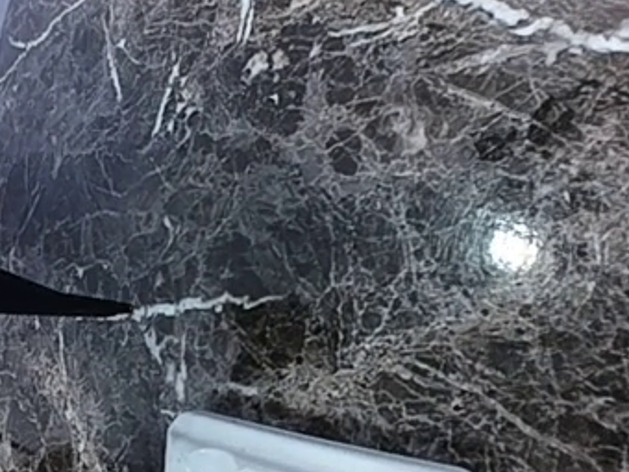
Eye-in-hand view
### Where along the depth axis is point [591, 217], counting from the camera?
15 cm or so.

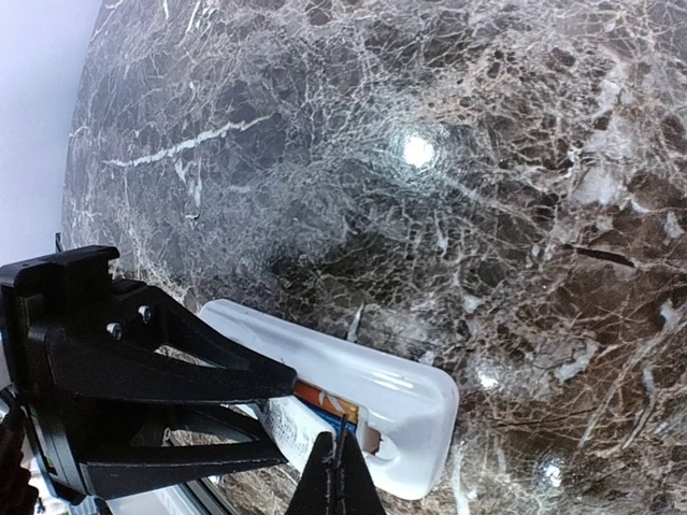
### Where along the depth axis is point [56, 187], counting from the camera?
50 cm or so.

